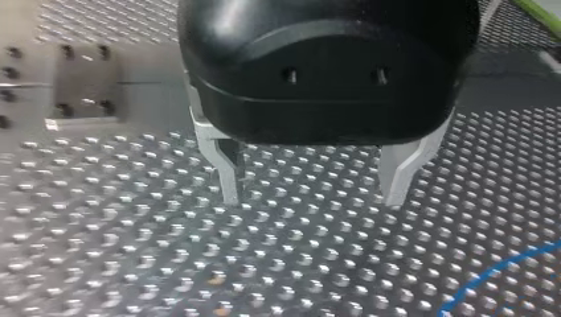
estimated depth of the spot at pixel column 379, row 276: 28 cm
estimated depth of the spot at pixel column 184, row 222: 27 cm
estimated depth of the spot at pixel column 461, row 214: 33 cm
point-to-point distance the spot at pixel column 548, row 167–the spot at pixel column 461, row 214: 14 cm
